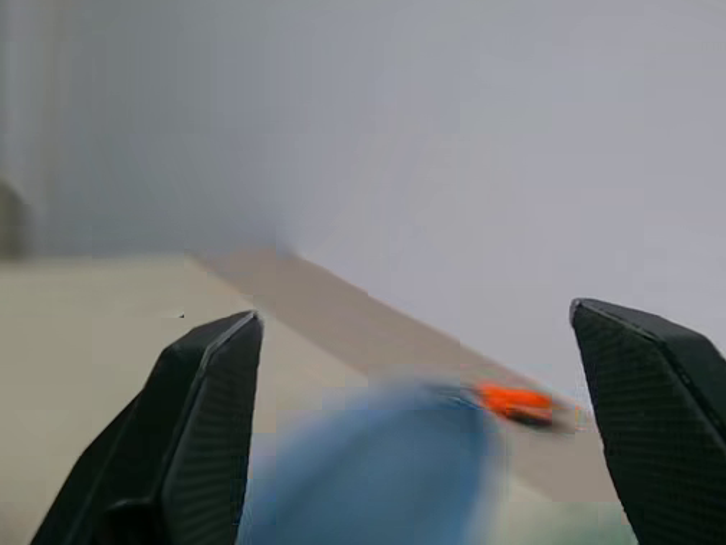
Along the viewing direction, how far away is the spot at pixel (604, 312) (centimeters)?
8.9
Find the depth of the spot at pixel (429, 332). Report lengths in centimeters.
74.7
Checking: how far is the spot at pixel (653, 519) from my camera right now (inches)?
2.9
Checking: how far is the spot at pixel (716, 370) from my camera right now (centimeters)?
6.8
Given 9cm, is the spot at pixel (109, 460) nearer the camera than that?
yes
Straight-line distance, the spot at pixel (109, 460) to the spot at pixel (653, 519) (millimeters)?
68
